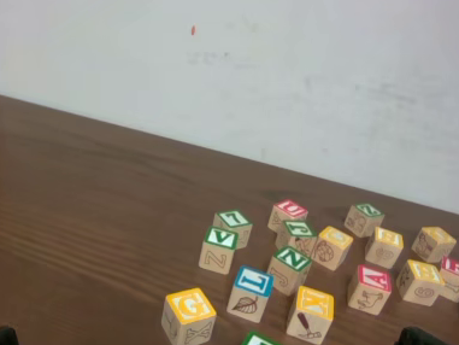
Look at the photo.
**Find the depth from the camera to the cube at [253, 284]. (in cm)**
32

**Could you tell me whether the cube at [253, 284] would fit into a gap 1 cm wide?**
No.

